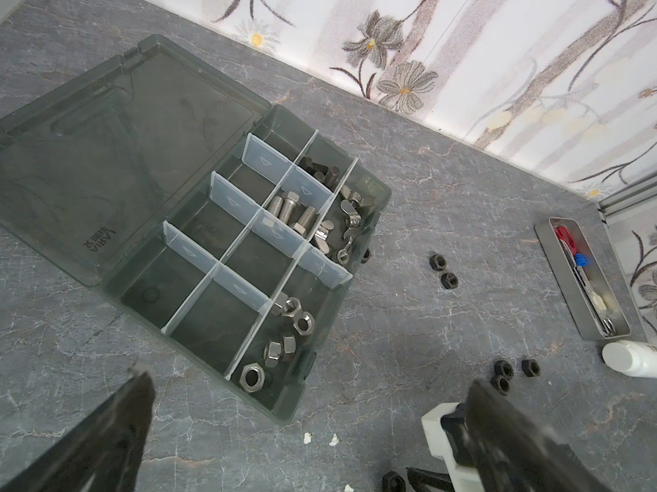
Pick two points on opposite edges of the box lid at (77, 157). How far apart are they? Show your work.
Actual span ≈ 30.7 cm
Edges: (7, 228), (184, 50)
Span in the image = sqrt((184 - 7)^2 + (228 - 50)^2) = 251 px
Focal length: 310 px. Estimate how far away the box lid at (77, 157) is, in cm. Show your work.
Distance from the camera = focal length * actual span / span in the image = 310 * 30.7 / 251 = 37.9 cm
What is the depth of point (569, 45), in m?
0.509
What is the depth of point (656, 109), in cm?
57.8
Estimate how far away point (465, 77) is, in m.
0.570
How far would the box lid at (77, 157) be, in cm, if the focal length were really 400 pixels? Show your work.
Distance from the camera = focal length * actual span / span in the image = 400 * 30.7 / 251 = 48.9 cm
